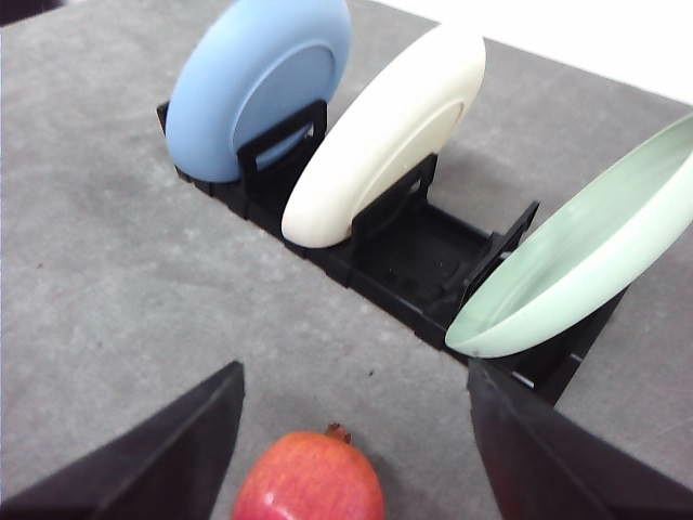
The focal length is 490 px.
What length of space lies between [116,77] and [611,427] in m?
0.660

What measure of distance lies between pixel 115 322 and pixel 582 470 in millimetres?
376

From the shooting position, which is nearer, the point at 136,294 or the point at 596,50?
the point at 136,294

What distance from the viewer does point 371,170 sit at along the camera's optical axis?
0.302 meters

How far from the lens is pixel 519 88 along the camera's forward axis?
0.618m

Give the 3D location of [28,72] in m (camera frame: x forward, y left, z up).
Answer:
(0.637, 0.426, 0.243)

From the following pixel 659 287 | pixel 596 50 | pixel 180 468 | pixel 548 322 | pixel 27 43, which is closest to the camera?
pixel 180 468

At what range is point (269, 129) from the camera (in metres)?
0.418

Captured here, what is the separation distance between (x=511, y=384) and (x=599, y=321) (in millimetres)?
211

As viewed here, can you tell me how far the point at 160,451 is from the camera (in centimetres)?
8.1

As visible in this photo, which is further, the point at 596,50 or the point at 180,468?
the point at 596,50

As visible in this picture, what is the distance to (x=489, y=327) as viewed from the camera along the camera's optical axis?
0.252 metres

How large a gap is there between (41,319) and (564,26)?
0.681 meters

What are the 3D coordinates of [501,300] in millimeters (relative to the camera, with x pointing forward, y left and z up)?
(358, -107, -31)

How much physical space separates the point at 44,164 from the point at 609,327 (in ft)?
1.824

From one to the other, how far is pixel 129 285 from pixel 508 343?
0.305 metres

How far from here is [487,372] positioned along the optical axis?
0.383 ft

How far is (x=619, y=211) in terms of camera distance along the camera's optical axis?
13.23 inches

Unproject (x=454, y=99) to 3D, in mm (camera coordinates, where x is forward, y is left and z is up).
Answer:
(327, -66, 106)

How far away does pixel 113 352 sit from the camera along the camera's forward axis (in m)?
0.363

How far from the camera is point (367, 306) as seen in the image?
0.394m

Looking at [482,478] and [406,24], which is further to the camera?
[406,24]

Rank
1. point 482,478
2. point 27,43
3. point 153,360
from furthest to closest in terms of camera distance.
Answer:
point 27,43, point 153,360, point 482,478
